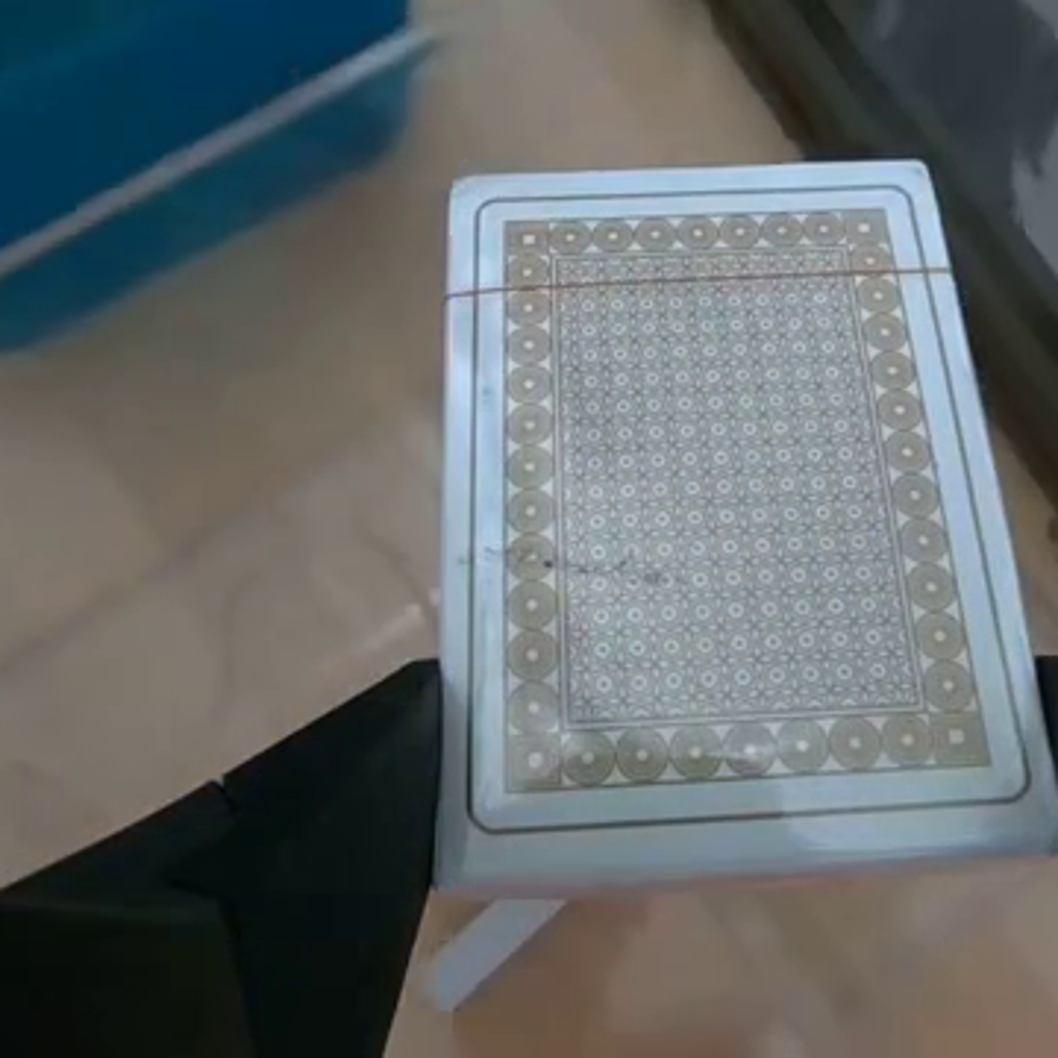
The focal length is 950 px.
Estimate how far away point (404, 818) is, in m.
0.09
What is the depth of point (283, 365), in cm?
19.1
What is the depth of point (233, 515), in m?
0.18
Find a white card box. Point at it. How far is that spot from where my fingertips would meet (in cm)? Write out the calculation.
Where the fingertips would meet: pixel (737, 695), depth ~ 10.9 cm
White card box: pixel (712, 504), depth ~ 10.7 cm
Ahead = object depth - fingertip depth = 10.7 - 10.9 = -0.2 cm
Right of the fingertips ~ -0.3 cm
Down from the fingertips ~ -2.2 cm
Total distance = sqrt(ahead**2 + right**2 + down**2) = sqrt((-0.2)**2 + (-0.3)**2 + (-2.2)**2) = 2.2 cm
